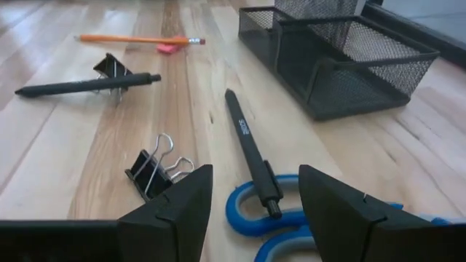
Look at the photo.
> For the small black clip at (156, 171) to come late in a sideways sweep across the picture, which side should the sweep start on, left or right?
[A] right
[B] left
[A] right
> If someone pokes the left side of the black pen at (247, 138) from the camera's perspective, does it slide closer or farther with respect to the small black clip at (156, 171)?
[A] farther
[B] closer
[A] farther
